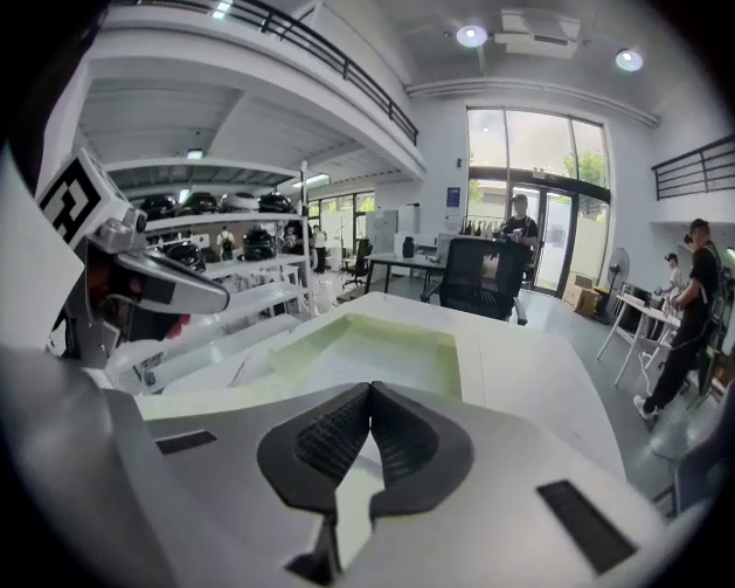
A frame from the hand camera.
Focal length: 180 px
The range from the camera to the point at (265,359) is 0.3 metres.
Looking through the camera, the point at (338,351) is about 0.4 metres away.
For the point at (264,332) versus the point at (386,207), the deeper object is the point at (386,207).
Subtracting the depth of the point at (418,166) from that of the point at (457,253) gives -2.5 metres.
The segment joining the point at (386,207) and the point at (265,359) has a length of 5.4 metres.
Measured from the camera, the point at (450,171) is 3.7 metres away.
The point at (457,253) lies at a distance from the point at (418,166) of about 3.8 metres.
